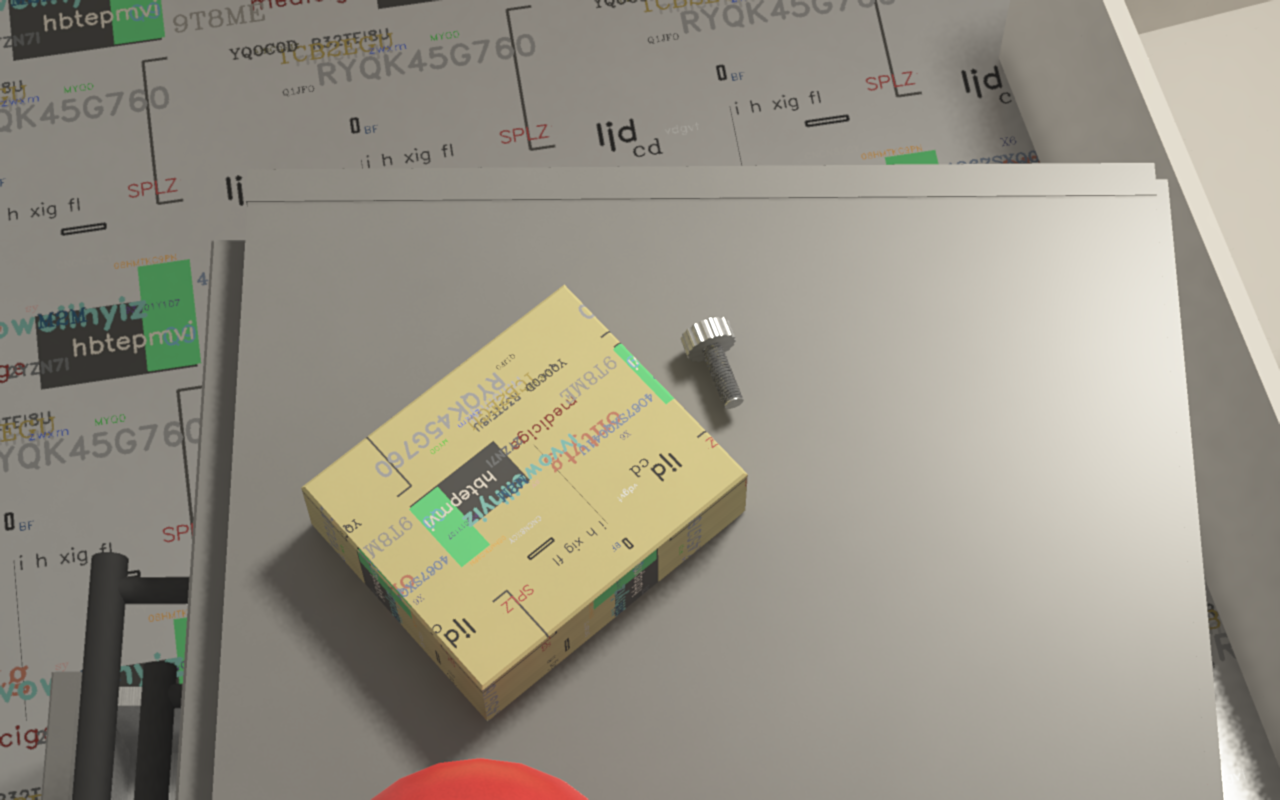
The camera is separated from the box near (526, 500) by 76.6 cm.
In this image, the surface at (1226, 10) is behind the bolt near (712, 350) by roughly 60.8 cm.
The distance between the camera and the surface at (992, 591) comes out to 78.3 cm.
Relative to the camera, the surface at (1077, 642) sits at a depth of 77.6 cm.
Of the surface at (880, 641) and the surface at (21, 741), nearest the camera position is the surface at (880, 641).
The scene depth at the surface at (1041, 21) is 131.8 cm.
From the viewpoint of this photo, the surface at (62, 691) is 117.8 cm away.
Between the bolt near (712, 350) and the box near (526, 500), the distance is 7.4 cm.
